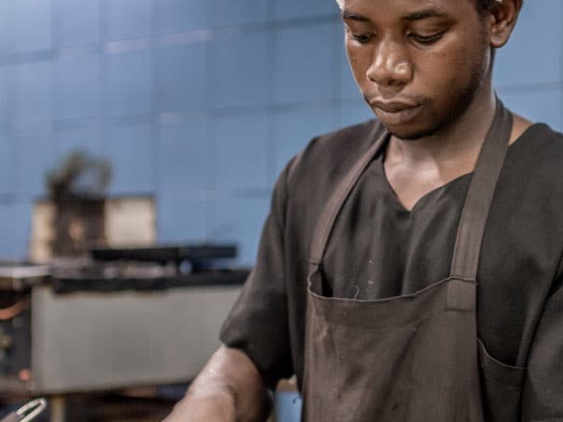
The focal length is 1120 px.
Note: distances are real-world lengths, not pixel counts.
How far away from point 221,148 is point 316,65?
1.52ft

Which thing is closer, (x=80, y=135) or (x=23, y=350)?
(x=23, y=350)

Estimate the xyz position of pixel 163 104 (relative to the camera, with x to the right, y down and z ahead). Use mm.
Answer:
(-400, -364, 3885)

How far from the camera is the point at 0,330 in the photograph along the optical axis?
2.79m

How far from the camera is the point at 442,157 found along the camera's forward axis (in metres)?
1.55

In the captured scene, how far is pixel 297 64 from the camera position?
11.5 ft

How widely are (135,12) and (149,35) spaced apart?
0.35ft

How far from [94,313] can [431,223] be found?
1501 mm

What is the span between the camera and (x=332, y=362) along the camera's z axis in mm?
1538

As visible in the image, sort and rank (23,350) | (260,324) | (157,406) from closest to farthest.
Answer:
(260,324), (23,350), (157,406)

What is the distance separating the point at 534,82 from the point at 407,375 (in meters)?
1.73

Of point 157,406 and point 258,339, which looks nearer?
point 258,339

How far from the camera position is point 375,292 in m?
1.52

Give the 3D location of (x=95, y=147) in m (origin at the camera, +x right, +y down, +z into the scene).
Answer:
(-0.66, -0.23, 4.08)

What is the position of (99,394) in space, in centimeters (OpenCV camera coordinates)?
(-55, 55, 340)

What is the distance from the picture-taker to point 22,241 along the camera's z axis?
167 inches

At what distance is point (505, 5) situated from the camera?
1.51 meters

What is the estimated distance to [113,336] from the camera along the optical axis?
286 centimetres

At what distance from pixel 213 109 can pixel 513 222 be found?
7.89 ft

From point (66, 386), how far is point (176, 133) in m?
1.29

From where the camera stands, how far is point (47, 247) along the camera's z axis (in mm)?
4154

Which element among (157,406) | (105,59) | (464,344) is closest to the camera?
(464,344)
